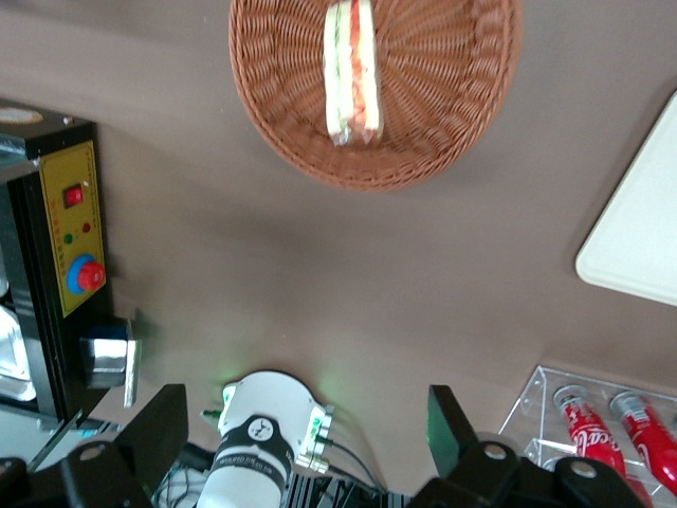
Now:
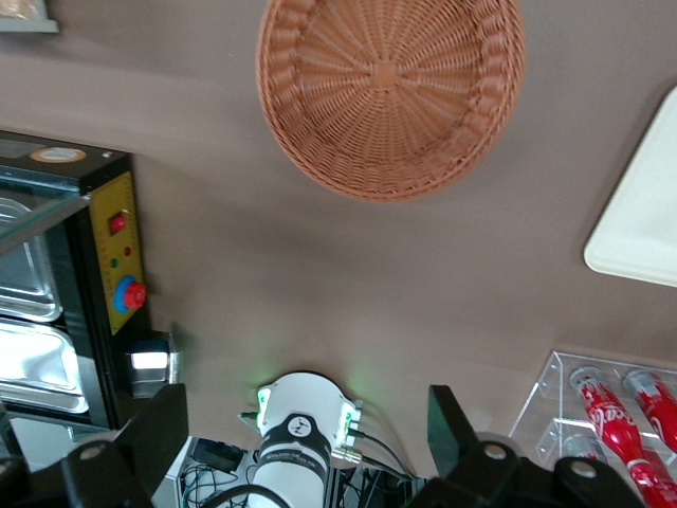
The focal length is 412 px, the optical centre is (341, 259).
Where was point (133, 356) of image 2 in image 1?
[90, 342]
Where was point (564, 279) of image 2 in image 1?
[553, 289]
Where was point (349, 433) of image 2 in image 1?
[317, 440]
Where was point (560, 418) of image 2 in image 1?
[540, 438]
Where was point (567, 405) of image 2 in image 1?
[549, 425]
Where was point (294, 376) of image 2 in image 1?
[261, 375]
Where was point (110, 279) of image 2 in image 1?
[63, 256]
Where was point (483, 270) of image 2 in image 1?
[468, 273]
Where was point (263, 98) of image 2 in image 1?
[236, 67]
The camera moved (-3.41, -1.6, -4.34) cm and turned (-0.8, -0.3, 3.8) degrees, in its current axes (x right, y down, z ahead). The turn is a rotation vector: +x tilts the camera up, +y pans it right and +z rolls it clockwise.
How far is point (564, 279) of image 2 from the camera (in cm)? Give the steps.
Same point in image 1: (553, 289)
Lens distortion: small
Corrected for the turn = (553, 289) rotated by (0.8, 0.3, -3.8) degrees = (557, 269)
Disparity in y = 269 - 279 = -10 px
Pixels from centre = 269 - 259 = 10 px
Depth = (focal length * move down - pixels from centre * move ahead) / disparity = (412 * (-1.6) - 10 * (-4.34)) / (-10) = (-659.2 - (-43.4)) / (-10) = -615.8 / (-10) = 61.6 cm
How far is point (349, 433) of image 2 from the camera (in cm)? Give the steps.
Same point in image 1: (317, 440)
Lens distortion: small
Corrected for the turn = (317, 440) rotated by (0.8, 0.3, -3.8) degrees = (331, 434)
Disparity in x = 331 - 349 = -18 px
Pixels from centre = 331 - 341 = -10 px
Depth = (focal length * move right - pixels from centre * move ahead) / disparity = (412 * (-3.41) - (-10) * (-4.34)) / (-18) = (-1404.92 - 43.4) / (-18) = -1448.32 / (-18) = 80.5 cm
